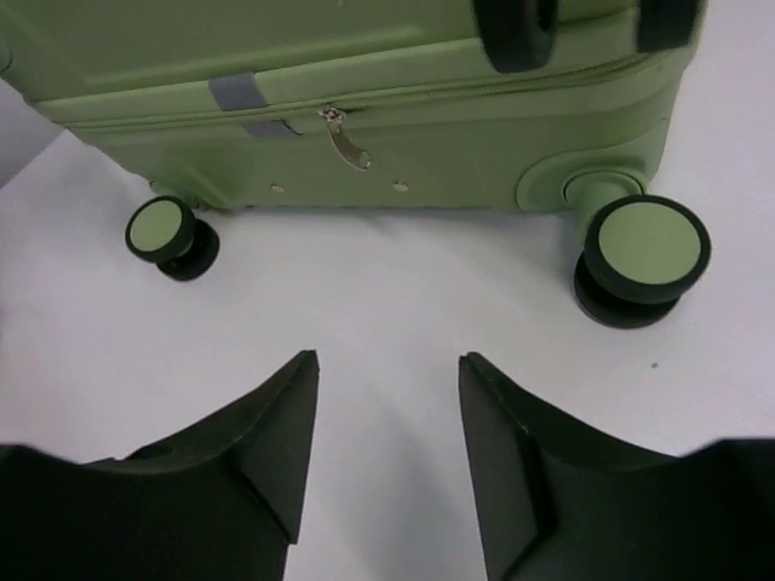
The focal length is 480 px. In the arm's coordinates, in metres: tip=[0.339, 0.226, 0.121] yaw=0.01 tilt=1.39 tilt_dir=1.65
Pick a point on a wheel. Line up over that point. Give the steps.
Wheel: at (165, 235)
Spot straight below the gripper: (471, 452)
Gap right in the picture ≈ -0.201 m
Gap up in the picture ≈ 0.164 m
Picture right, in the arm's axes = (cos(yaw), sin(yaw)) = (cos(0.01), sin(0.01)) = (1.000, 0.010)
Picture up, in the arm's axes = (-sin(yaw), cos(yaw)) = (-0.010, 1.000)
Move = gap right * picture right + gap up * picture up = -0.201 * (1.000, 0.010) + 0.164 * (-0.010, 1.000) = (-0.203, 0.162) m
Goal = tip + move = (0.339, 0.226) + (-0.203, 0.162) = (0.136, 0.388) m
Distance to move = sqrt((-0.203)^2 + 0.162^2) = 0.260 m
Lined up to begin with (within 0.02 m)? 0.260 >= 0.02, so no
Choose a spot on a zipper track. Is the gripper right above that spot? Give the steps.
Zipper track: at (375, 99)
Spot straight below the gripper: (471, 452)
Gap right in the picture ≈ -0.003 m
Gap up in the picture ≈ 0.129 m
Picture right, in the arm's axes = (cos(yaw), sin(yaw)) = (cos(0.01), sin(0.01)) = (1.000, 0.010)
Picture up, in the arm's axes = (-sin(yaw), cos(yaw)) = (-0.010, 1.000)
Move = gap right * picture right + gap up * picture up = -0.003 * (1.000, 0.010) + 0.129 * (-0.010, 1.000) = (-0.004, 0.129) m
Goal = tip + move = (0.339, 0.226) + (-0.004, 0.129) = (0.335, 0.355) m
Distance to move = sqrt((-0.004)^2 + 0.129^2) = 0.129 m
Lined up (within 0.02 m)? 0.129 >= 0.02, so no
